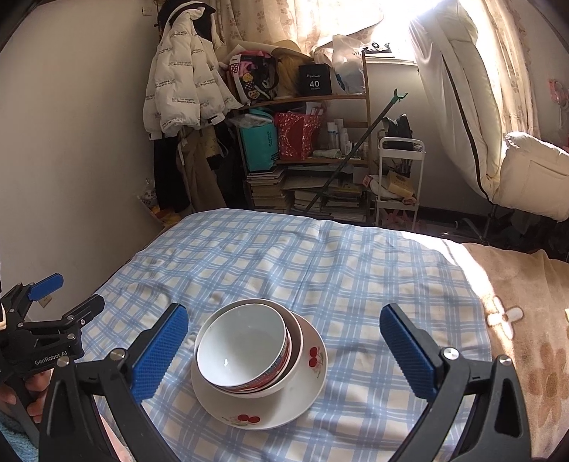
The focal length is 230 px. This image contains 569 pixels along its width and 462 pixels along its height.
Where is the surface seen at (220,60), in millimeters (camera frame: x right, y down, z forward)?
(-351, -953, 973)

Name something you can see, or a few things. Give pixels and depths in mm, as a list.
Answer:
- bigger bowl (294, 349): 226 mm
- plate (285, 408): 212 mm
- blue checked cloth (322, 275): 419 mm
- top bowl (242, 349): 242 mm

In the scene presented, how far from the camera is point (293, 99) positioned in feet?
3.224

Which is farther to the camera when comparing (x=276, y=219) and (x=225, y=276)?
(x=276, y=219)

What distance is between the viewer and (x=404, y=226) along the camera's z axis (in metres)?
1.117

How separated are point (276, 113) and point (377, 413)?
1186 millimetres

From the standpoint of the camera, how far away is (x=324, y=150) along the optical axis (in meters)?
1.137

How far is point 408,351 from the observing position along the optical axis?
0.232 ft

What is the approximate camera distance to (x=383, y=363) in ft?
0.837

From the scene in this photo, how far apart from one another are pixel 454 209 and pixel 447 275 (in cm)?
116.2

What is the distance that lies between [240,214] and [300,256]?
0.938ft

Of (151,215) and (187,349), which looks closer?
(187,349)

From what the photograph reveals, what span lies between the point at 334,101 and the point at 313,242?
3.274 ft

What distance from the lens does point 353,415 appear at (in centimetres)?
19.8

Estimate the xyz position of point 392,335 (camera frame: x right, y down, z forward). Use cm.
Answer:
(4.9, 4.6, 8.6)

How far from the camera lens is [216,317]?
11.29 inches

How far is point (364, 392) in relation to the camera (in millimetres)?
226

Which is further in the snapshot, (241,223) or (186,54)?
(186,54)
